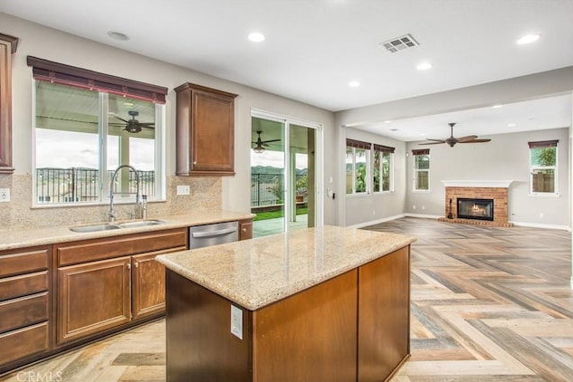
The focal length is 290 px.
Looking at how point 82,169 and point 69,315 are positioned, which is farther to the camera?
point 82,169

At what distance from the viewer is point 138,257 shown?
2.51 m

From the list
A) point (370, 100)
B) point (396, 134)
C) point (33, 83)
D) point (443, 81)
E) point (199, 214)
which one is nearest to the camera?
point (33, 83)

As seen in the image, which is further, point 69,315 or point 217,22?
point 217,22

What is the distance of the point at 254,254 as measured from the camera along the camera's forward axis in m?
1.65

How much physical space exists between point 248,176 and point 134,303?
2.30m

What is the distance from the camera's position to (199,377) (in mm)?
1317

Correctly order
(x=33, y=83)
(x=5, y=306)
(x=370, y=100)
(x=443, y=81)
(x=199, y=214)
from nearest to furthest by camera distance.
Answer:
(x=5, y=306), (x=33, y=83), (x=199, y=214), (x=443, y=81), (x=370, y=100)

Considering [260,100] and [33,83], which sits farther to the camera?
[260,100]

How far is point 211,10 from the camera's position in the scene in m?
2.42

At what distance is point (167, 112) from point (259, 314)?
299 cm

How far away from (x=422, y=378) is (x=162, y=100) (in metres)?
3.52

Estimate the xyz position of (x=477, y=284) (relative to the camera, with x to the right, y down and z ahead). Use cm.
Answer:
(238, 117, 366)

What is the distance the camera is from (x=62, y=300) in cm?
215

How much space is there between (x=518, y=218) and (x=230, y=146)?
342 inches

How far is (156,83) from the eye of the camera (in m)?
3.33

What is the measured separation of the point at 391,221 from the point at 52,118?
8.53m

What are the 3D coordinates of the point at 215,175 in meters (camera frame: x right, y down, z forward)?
(-0.84, -0.19, 3.51)

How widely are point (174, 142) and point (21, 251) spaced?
1828 millimetres

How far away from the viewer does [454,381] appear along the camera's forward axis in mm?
1930

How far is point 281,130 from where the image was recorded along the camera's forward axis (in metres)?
5.00

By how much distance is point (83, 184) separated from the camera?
2912mm

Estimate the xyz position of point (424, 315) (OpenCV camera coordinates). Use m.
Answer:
(1.35, 1.21, 2.87)
